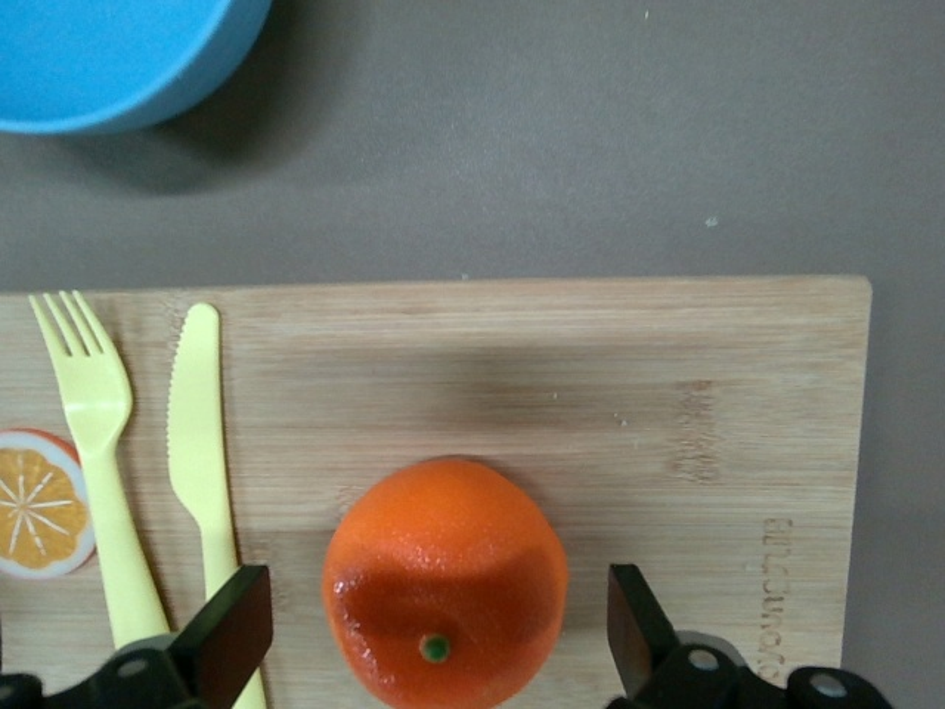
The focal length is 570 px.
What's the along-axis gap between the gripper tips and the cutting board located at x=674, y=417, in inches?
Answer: 1.5 inches
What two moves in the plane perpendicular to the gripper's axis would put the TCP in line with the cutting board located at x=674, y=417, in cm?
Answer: right by 7.8 centimeters / up by 4.0 centimeters
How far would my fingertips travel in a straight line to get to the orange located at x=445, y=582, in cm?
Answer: 0.8 centimeters
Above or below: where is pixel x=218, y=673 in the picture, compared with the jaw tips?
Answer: below
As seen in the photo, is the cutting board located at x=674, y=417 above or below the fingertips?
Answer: above
